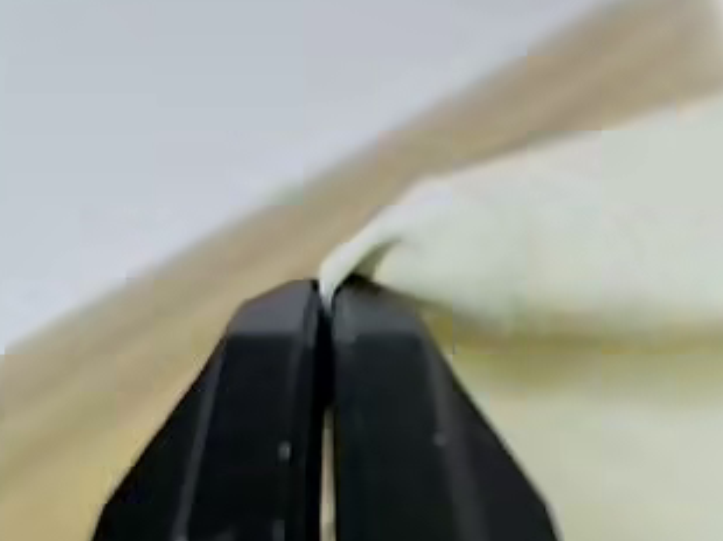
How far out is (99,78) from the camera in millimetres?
529

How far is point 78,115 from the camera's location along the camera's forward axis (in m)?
0.526

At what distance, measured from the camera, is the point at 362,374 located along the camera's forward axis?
0.236 ft

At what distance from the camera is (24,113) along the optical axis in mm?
507

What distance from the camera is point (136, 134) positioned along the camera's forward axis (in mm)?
552

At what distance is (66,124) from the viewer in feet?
1.717

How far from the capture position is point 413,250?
10.0 cm

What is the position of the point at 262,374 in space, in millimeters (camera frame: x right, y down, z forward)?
(-10, 11, 72)

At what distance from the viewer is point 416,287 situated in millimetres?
104

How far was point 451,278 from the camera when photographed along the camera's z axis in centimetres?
11.3

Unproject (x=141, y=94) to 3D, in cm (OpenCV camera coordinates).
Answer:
(-17.7, -14.2, 54.7)

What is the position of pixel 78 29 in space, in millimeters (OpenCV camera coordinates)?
(-216, -184, 514)

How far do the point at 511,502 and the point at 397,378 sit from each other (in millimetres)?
15
